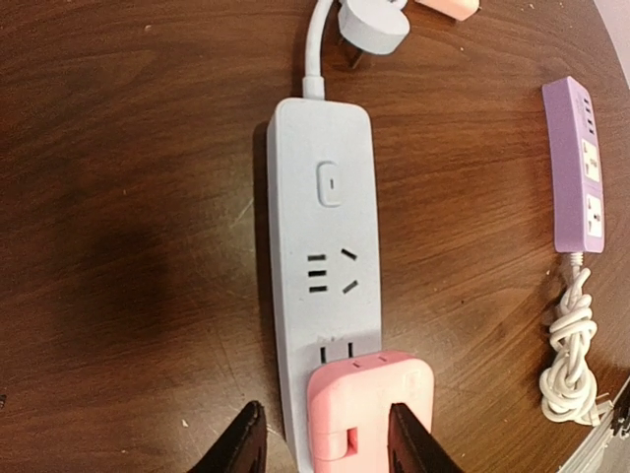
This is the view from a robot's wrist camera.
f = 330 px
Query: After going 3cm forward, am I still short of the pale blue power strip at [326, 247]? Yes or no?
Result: Yes
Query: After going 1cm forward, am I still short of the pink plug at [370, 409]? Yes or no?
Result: Yes
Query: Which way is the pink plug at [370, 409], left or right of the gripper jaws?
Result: Right
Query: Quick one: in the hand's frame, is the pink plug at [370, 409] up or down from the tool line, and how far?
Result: Down: 2.5cm
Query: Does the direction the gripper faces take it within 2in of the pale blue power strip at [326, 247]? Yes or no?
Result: Yes
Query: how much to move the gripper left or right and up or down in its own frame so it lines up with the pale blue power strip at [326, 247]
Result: Left: 0.1cm and up: 3.1cm
